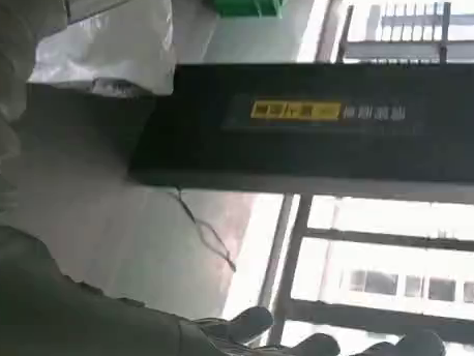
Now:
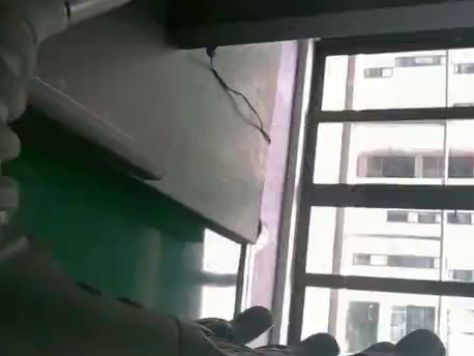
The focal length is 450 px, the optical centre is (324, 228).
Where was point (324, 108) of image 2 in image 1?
[310, 224]
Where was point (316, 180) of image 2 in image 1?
[293, 294]
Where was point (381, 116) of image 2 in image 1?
[365, 238]
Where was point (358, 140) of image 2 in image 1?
[342, 256]
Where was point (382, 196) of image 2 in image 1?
[360, 315]
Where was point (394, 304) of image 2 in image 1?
out of view
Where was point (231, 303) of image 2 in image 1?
out of view
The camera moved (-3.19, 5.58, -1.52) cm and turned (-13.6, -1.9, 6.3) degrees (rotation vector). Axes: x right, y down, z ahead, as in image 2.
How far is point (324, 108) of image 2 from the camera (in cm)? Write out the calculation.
In image 1: (310, 224)
Lens distortion: small
With the camera's turn undone = (310, 224) rotated by (13.6, 1.9, -6.3) degrees = (318, 116)
Parallax in y = 116 - 108 = 8 px, too small to triangulate
Estimated depth ≈ 324.2 cm
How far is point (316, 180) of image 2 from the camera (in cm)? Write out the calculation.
In image 1: (293, 294)
Lens distortion: small
With the camera's turn undone = (293, 294) rotated by (13.6, 1.9, -6.3) degrees = (310, 189)
Parallax in y = 189 - 180 = 9 px, too small to triangulate
Estimated depth ≈ 311.9 cm
